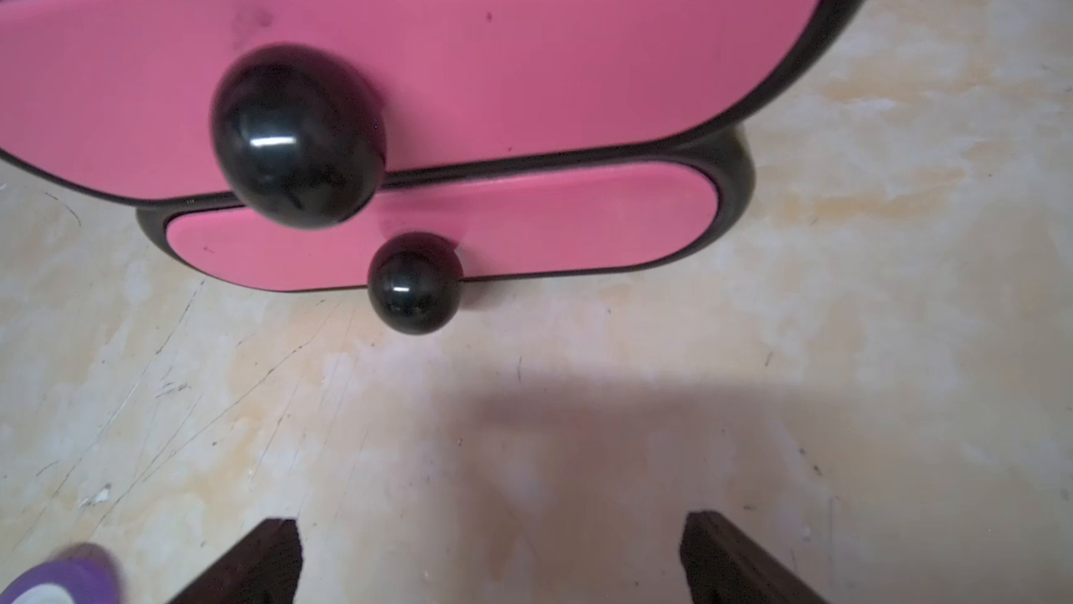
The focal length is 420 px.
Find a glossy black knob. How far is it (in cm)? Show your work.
Position in the image: (297, 122)
Opposite edges: (216, 156), (380, 117)
Size in the image = sqrt((380 - 216)^2 + (156 - 117)^2) = 169 px
Actual size ≈ 3.2 cm
Distance from the camera = focal length * actual size / size in the image = 420 * 3.2 / 169 = 8.0 cm
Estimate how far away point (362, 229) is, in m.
0.136
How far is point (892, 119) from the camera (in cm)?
16.0
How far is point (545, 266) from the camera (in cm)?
15.1
